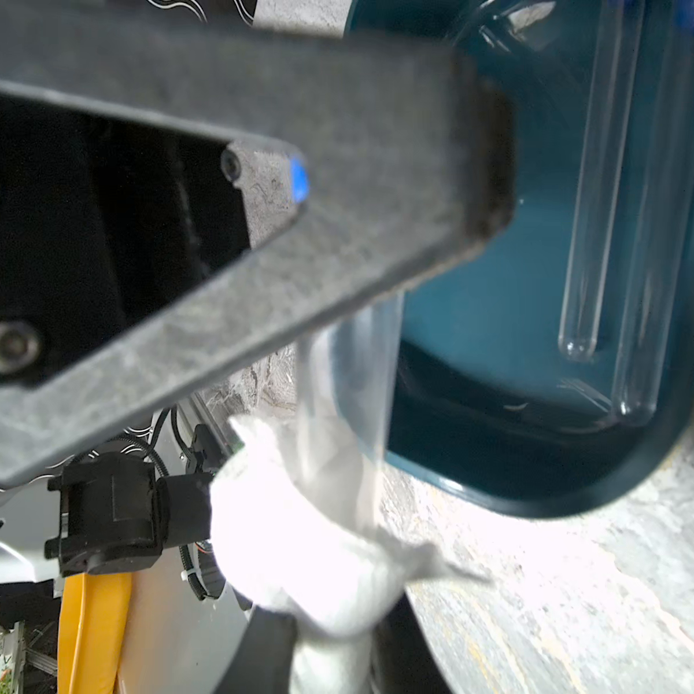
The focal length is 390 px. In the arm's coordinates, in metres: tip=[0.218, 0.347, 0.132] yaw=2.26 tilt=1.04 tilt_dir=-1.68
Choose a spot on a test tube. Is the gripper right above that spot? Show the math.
Test tube: at (613, 107)
Going straight down, the gripper lands at: (343, 561)
Gap right in the image ≈ 0.043 m
Gap up in the image ≈ 0.154 m
Image right, in the arm's axes = (cos(yaw), sin(yaw)) = (cos(2.26), sin(2.26)) = (-0.636, 0.772)
Image up, in the arm's axes = (-sin(yaw), cos(yaw)) = (-0.772, -0.636)
Move = gap right * image right + gap up * image up = 0.043 * (-0.636, 0.772) + 0.154 * (-0.772, -0.636) = (-0.146, -0.065) m
New position = tip + move = (0.218, 0.347) + (-0.146, -0.065) = (0.072, 0.282) m
Length of the move = sqrt((-0.146)^2 + (-0.065)^2) = 0.160 m
Lined up (within 0.02 m)? 0.160 >= 0.02, so no
